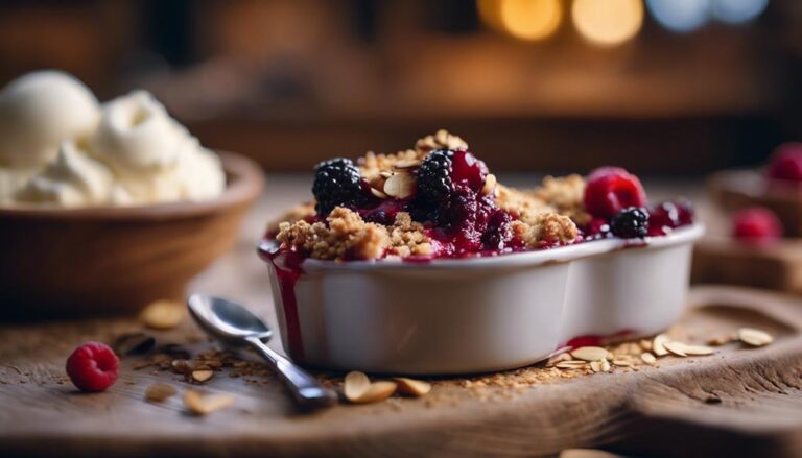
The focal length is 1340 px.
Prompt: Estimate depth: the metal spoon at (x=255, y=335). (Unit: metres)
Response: 0.493

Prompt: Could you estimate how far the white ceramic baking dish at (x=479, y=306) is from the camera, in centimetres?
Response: 45.4

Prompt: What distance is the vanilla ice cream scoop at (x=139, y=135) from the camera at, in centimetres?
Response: 56.1

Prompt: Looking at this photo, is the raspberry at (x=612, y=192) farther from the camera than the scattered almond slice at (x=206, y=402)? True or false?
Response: True

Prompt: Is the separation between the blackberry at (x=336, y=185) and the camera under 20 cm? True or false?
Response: False

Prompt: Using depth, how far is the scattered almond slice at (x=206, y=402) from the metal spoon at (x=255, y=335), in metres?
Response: 0.063

